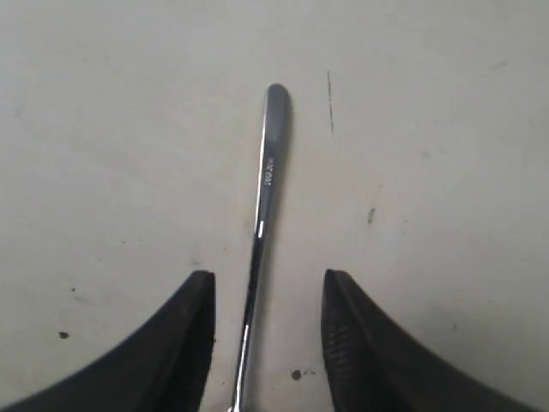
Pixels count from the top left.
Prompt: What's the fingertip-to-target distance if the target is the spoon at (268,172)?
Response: About 3 in

